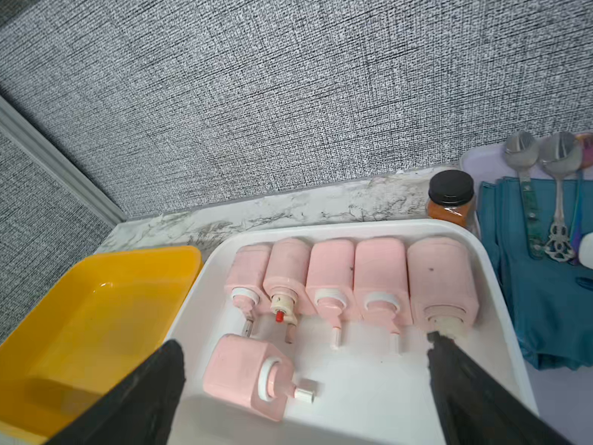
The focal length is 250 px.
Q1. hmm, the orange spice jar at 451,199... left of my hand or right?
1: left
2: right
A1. 2

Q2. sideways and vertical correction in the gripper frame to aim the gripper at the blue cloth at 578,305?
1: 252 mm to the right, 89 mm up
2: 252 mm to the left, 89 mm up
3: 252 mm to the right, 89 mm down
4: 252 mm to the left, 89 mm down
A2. 3

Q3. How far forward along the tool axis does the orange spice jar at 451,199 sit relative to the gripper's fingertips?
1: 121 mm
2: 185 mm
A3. 2

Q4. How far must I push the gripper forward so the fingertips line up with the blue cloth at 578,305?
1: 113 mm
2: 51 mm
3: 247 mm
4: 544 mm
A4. 1

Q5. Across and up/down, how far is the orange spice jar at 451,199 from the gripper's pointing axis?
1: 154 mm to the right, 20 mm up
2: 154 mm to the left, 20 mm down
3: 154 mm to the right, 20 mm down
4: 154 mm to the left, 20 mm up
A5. 3

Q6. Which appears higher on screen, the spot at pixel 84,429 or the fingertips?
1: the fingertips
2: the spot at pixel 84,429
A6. 1

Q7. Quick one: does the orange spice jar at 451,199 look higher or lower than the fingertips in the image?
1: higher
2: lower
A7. 1

